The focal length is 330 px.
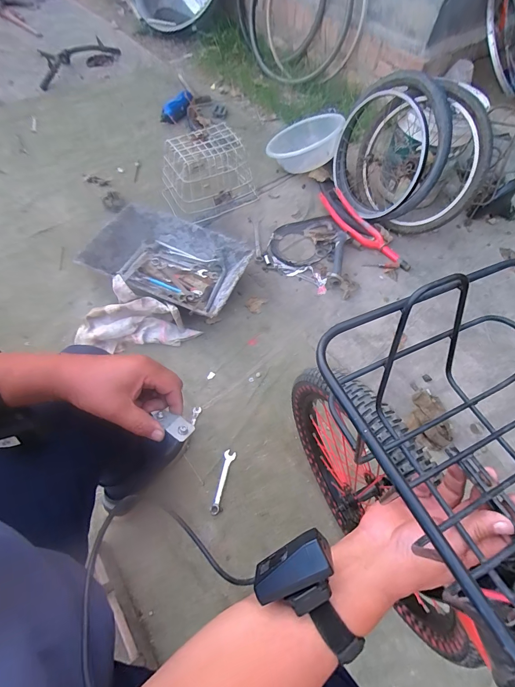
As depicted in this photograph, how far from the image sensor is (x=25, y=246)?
3.733 ft

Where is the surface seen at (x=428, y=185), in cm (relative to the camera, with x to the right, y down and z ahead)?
(58.5, -53.6, 109.4)

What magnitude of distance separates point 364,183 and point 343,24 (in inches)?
31.77

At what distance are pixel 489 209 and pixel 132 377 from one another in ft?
4.990

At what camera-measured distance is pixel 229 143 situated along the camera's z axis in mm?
1203

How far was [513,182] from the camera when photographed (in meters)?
1.202

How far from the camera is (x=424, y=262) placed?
123.3 centimetres

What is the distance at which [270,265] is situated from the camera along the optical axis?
120.1 cm

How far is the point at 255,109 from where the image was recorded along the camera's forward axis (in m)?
1.624

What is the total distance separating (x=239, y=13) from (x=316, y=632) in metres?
2.330

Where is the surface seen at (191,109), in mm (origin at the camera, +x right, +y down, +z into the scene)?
(-283, -1023, 1470)

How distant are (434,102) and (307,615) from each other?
1286 millimetres

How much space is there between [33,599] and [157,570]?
1.791 ft

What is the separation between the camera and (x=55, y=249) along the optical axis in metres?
1.143

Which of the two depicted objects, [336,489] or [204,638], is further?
[336,489]

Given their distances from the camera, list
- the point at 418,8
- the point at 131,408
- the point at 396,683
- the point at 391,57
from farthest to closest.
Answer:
the point at 391,57 > the point at 418,8 > the point at 396,683 > the point at 131,408

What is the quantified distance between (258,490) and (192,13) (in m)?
2.481

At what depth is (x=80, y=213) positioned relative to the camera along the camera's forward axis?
4.106 feet

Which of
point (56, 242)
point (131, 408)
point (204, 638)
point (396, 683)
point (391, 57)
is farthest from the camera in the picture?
point (391, 57)

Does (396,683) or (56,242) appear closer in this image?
(396,683)

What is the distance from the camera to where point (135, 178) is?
4.559ft

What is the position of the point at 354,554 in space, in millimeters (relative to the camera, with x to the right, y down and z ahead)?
(92, 197, 298)

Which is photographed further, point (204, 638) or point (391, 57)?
point (391, 57)
